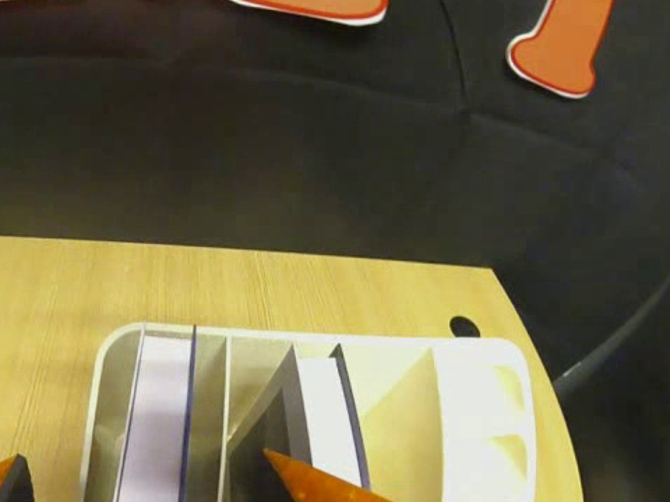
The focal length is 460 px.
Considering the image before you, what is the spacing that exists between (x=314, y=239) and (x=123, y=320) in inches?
11.06

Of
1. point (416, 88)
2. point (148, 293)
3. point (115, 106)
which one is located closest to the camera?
point (115, 106)

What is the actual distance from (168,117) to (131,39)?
0.102 m

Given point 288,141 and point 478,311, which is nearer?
point 288,141

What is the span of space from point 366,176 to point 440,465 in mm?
354

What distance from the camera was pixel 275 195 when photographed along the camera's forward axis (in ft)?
1.735

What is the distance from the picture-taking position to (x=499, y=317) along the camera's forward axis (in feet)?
2.309

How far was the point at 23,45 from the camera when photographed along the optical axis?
28.7 centimetres

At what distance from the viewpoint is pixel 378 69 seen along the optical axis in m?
0.405

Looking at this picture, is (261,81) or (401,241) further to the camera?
(401,241)

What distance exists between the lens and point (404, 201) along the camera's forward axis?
577 millimetres

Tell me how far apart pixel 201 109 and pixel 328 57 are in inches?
5.39

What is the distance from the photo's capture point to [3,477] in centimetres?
9.1

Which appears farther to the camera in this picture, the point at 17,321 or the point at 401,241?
the point at 401,241

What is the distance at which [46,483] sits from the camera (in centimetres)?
28.1

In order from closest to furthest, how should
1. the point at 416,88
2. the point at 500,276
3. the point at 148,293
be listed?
1. the point at 416,88
2. the point at 148,293
3. the point at 500,276

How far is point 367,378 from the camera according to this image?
0.370 m

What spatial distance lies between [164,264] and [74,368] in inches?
8.33

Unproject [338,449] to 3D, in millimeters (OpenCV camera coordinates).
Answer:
(9, 103, 196)

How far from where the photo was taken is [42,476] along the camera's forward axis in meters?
0.284

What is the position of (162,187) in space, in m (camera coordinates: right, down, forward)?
(-0.194, -0.085, 0.484)

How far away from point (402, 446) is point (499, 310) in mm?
416

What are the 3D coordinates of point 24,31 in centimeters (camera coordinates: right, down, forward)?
(-23.7, -23.1, 27.7)
